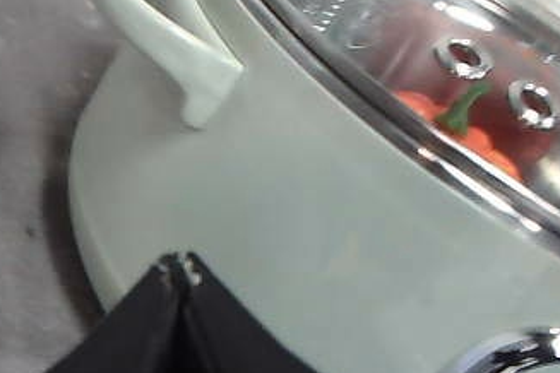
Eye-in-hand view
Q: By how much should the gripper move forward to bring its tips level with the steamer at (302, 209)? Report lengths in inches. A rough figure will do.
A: about 3 in
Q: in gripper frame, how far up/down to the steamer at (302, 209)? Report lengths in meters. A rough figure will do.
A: down by 0.02 m
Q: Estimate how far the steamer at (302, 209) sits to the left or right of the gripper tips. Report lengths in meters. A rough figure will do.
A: right by 0.03 m
